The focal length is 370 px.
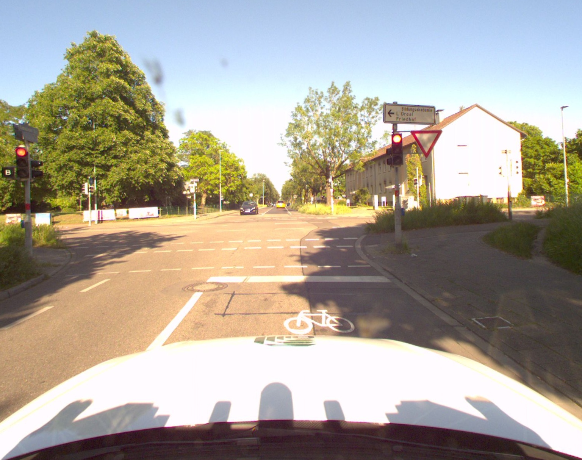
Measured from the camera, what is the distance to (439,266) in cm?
762

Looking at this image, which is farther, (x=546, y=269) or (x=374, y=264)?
(x=374, y=264)

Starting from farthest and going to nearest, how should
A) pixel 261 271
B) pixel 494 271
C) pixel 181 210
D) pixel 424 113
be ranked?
pixel 181 210 > pixel 424 113 > pixel 261 271 > pixel 494 271

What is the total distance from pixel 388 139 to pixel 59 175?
29701 millimetres

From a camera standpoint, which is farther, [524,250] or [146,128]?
[146,128]

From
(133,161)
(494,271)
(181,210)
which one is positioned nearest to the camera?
(494,271)

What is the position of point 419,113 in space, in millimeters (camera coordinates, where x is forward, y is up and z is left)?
(9685, 3085, -3402)

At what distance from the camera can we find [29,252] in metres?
8.15

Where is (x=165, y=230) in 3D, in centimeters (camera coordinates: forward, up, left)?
(1981, -2, 688)

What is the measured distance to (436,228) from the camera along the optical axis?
13.6m

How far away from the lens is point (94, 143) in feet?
94.1

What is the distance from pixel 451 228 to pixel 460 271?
645 centimetres

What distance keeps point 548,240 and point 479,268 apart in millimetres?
1717

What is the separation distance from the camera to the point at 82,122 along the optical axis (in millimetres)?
28046

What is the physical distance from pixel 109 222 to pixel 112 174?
402 centimetres

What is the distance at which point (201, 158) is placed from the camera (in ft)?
165

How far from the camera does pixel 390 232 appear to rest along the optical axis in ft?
45.4

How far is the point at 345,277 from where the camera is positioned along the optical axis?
23.5 feet

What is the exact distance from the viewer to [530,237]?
991 cm

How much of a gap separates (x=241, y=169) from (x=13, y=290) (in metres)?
47.1

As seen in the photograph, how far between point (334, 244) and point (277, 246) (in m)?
1.77

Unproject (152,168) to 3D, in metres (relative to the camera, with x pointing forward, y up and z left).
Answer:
(28.60, 4.83, 11.07)

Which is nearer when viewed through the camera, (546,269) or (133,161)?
(546,269)
